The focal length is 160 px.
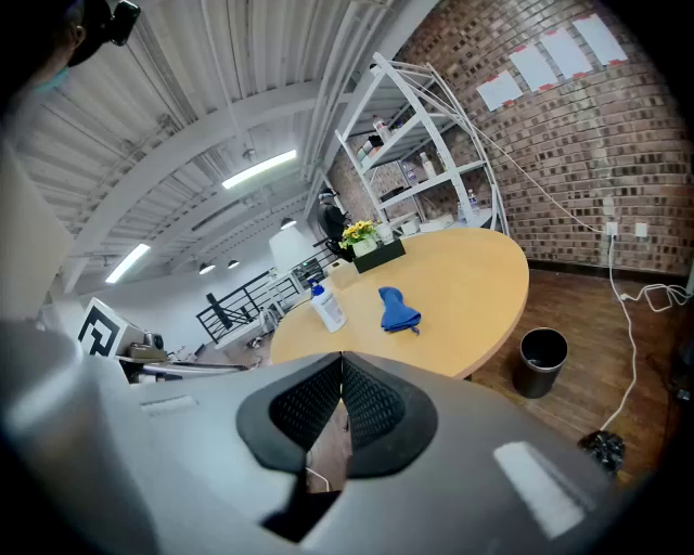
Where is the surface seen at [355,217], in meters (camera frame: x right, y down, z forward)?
(0.245, -1.188, 3.438)

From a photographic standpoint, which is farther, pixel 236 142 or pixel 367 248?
pixel 236 142

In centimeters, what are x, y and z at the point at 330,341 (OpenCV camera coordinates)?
(-3.6, 18.3, 40.9)

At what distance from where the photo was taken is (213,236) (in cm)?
371.4

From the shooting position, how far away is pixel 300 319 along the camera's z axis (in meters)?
0.64

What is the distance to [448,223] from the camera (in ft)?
3.91

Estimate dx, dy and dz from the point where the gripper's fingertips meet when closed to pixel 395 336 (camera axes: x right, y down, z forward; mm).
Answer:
(113, 80, 210)

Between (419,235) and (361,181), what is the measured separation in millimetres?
2118

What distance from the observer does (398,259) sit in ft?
2.37

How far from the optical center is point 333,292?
0.76 meters

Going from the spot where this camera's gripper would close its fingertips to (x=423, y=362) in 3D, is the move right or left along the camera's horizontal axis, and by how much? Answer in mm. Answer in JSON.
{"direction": "right", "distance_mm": 133}

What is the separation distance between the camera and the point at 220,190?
8.646ft

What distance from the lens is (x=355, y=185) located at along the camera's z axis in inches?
109.69

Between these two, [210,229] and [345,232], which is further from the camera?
[210,229]

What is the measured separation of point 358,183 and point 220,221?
3283mm

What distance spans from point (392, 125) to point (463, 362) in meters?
1.82

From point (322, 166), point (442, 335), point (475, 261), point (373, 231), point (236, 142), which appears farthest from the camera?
point (322, 166)

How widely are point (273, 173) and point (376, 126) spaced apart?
8.857 feet

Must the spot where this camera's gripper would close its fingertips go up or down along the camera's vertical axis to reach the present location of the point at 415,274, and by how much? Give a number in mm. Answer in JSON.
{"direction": "up", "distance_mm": 45}

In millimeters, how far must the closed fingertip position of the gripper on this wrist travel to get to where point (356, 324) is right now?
335

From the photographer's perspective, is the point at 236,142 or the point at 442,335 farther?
the point at 236,142

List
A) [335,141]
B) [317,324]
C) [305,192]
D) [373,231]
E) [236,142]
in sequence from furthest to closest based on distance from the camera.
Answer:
[305,192] → [335,141] → [236,142] → [373,231] → [317,324]

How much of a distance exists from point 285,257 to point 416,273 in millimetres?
532

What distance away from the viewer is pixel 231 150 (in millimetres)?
1869

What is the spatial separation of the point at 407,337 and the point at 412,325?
3.0cm

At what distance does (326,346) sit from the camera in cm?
39.9

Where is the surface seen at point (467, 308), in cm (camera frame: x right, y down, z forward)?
(24.2, 7.1, 27.2)
